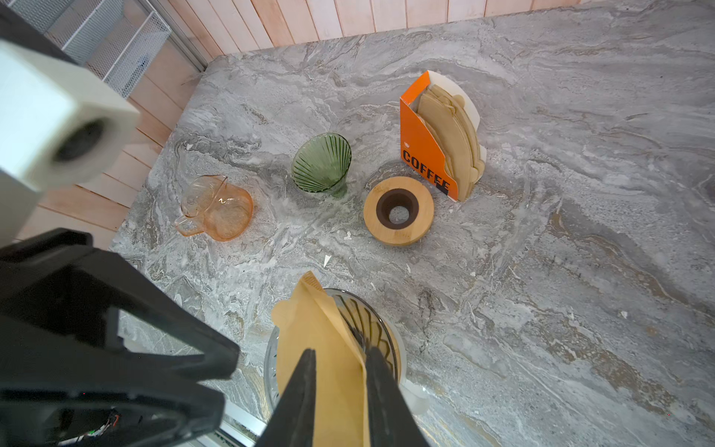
Which side would I find the orange box seen at x=423, y=155 on relative to my fingers, left or right? Tell me briefly.

In this image, the orange box seen at x=423, y=155 sits on the gripper's right.

